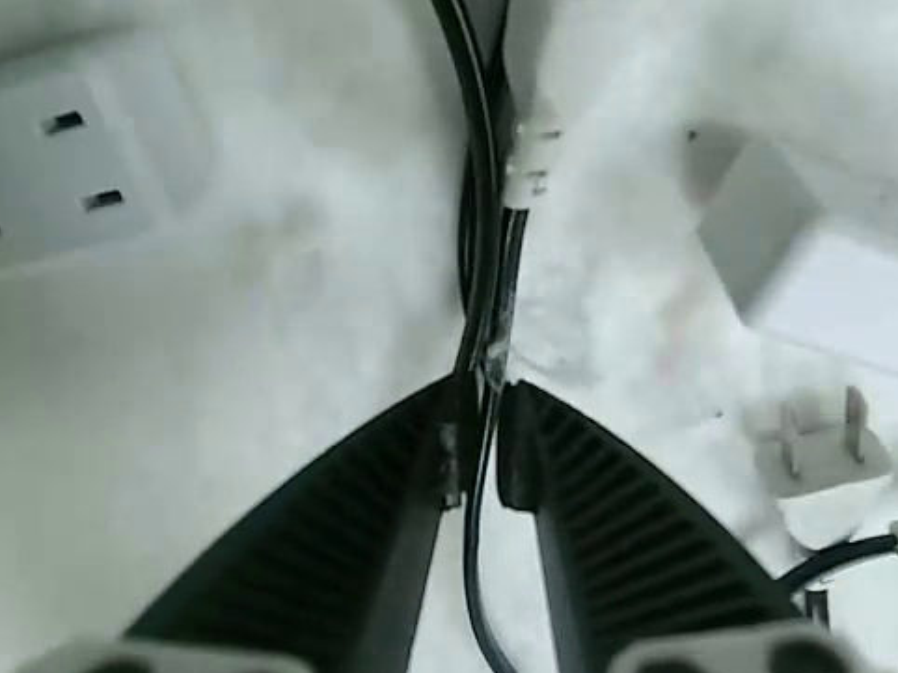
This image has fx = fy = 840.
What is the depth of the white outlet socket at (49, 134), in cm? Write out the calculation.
Actual size ≈ 3.1 cm
Opposite edges: (29, 52), (77, 249)
Size in pixels = √((77 − 29)² + (249 − 52)²) = 203 px
Distance from the camera = focal length × actual size ÷ size in pixels = 840 × 3.1 ÷ 203 = 12.8 cm
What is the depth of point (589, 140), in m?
0.14
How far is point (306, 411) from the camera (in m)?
0.17
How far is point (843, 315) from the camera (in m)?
0.12
